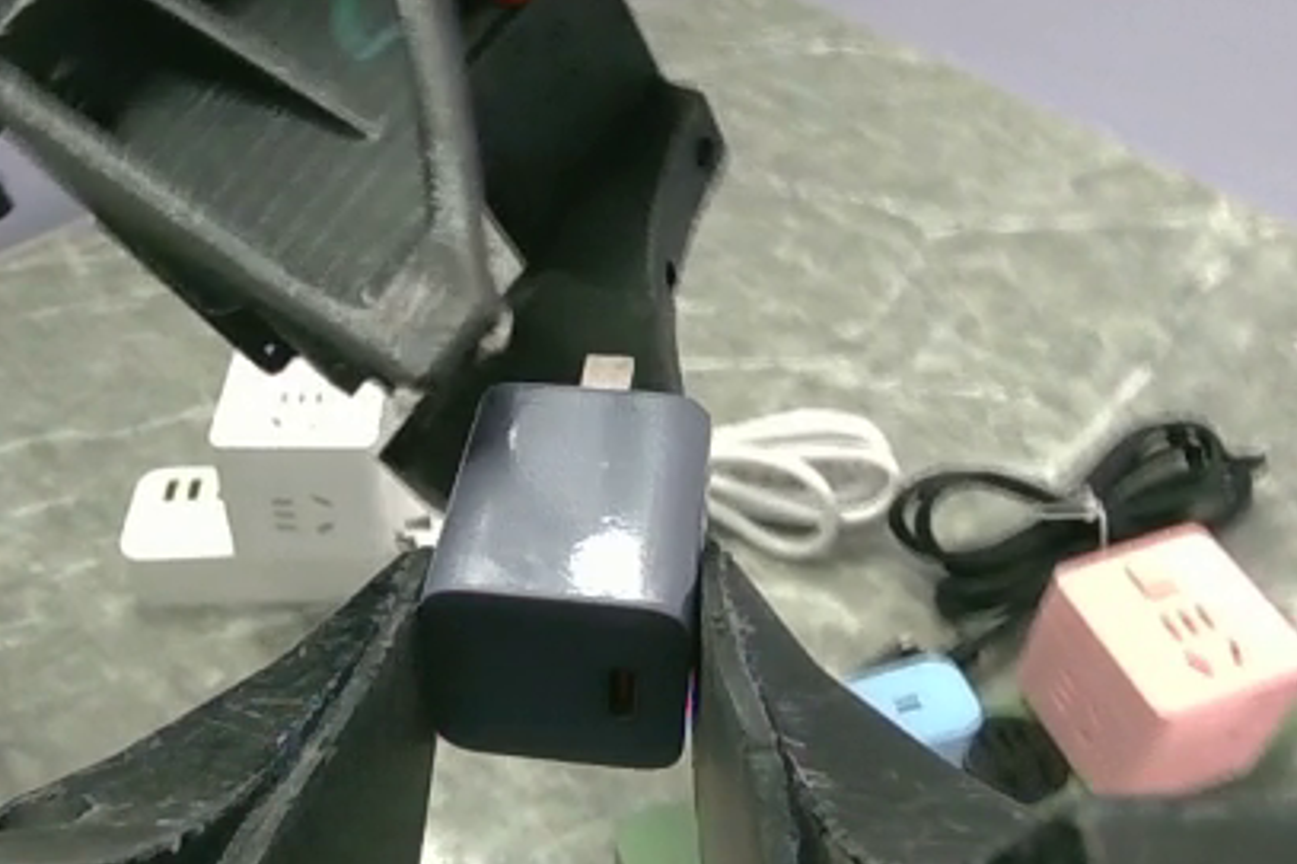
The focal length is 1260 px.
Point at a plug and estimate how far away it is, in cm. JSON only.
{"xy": [565, 565], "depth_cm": 12.6}
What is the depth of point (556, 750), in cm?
13.7
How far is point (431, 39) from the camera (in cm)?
15.1
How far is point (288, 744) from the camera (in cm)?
8.9
